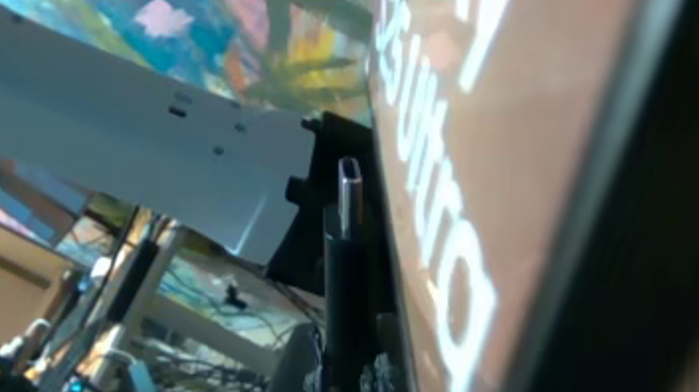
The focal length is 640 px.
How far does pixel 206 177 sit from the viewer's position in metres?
0.293

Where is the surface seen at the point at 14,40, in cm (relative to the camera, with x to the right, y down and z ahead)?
(-14.9, -6.9, 27.4)

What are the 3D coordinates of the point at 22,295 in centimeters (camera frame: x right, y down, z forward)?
(-186.7, 56.8, 366.2)

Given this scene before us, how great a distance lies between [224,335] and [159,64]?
67.3cm

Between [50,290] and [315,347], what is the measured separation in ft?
13.206

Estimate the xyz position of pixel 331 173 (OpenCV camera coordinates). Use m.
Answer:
(-0.009, -0.012, 0.313)

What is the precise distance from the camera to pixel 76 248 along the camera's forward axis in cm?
258.9

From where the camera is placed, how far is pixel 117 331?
1.346 metres

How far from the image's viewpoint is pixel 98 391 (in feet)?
4.189

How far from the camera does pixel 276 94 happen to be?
4.403ft

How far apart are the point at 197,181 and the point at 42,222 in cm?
214.2

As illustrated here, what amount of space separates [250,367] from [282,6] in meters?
0.917

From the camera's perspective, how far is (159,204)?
30.2 centimetres

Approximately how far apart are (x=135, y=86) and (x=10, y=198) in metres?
2.081

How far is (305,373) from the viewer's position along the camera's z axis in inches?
3.31

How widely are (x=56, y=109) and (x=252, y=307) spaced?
8.101 feet

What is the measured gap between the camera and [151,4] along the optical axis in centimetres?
120.8

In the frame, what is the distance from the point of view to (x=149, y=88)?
29.5 cm
